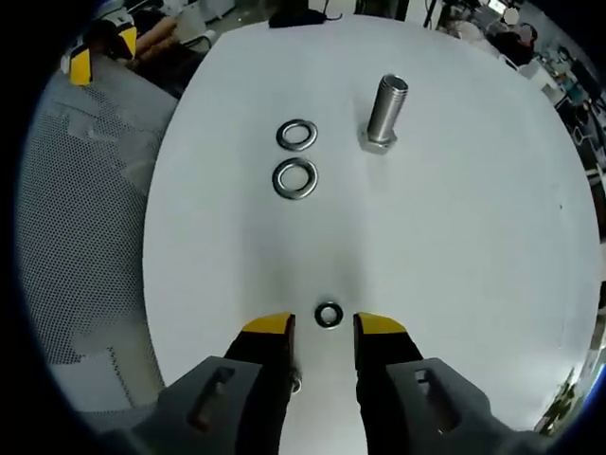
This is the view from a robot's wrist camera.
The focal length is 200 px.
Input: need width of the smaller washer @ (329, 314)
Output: About 0.8 inches.
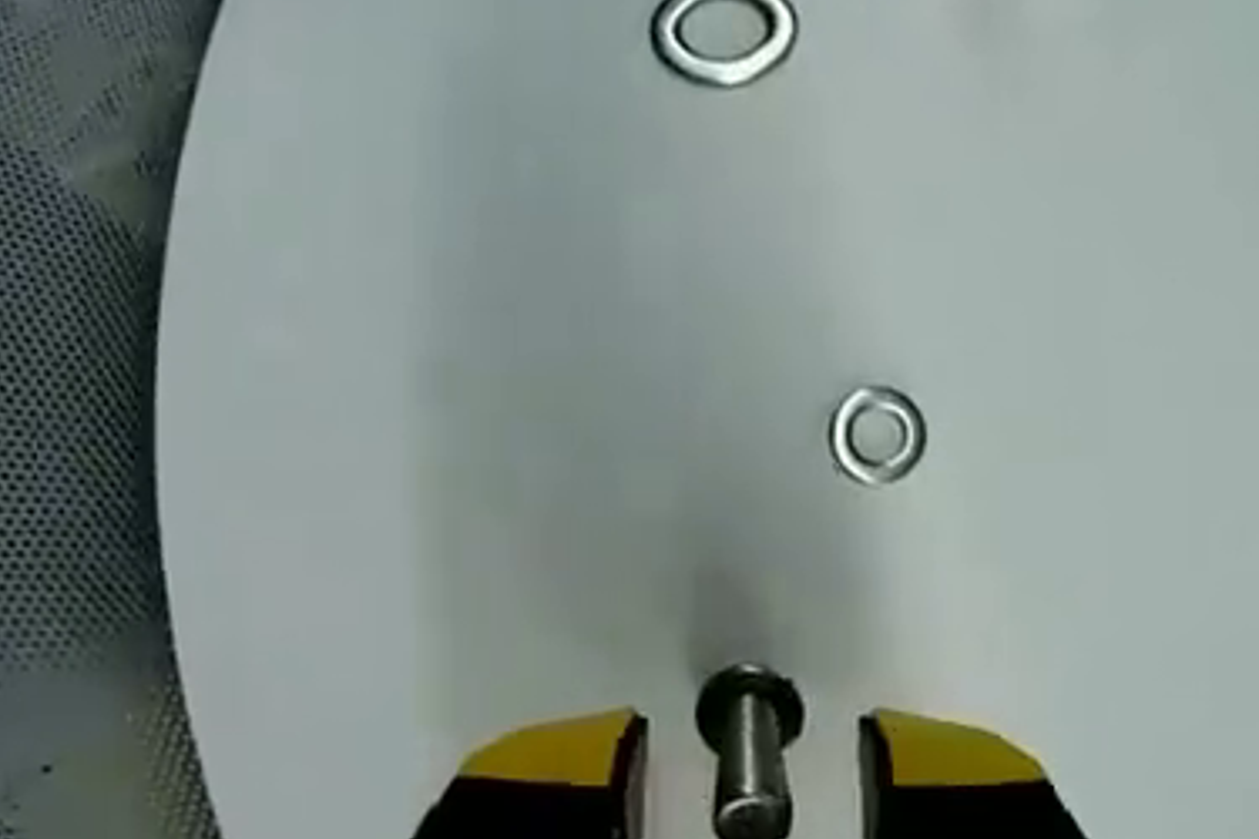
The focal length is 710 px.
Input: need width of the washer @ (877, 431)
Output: About 0.8 inches.
